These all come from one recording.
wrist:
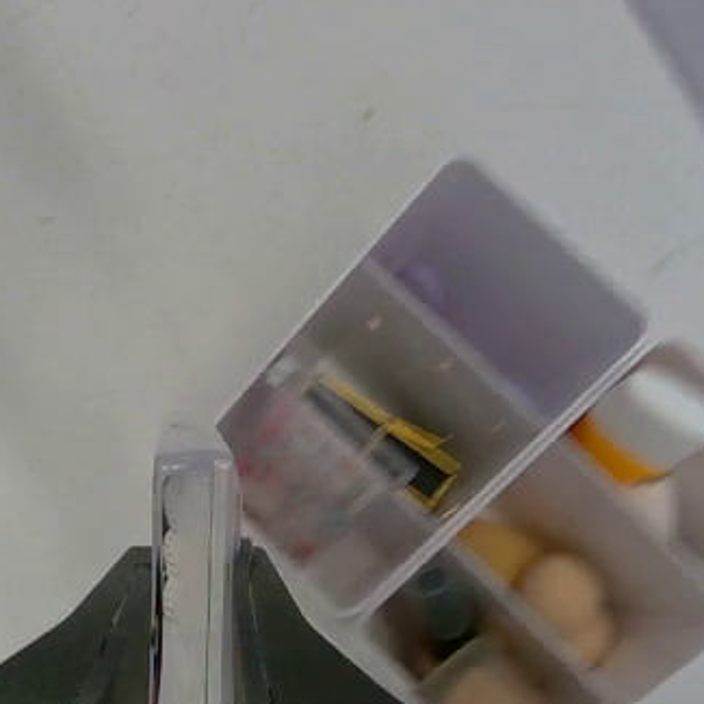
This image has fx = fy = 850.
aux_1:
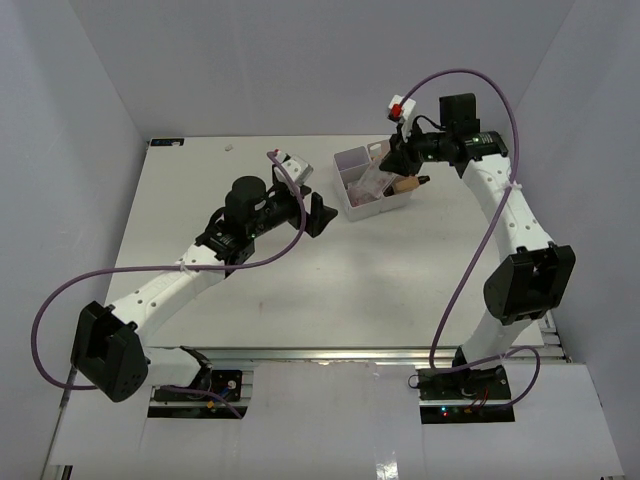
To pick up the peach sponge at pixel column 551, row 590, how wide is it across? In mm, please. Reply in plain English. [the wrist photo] It measures about 28 mm.
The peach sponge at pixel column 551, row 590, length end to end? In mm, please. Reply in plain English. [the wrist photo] I'd guess 45 mm.
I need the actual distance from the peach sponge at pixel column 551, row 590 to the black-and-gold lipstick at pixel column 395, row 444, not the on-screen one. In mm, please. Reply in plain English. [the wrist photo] 88 mm or so.
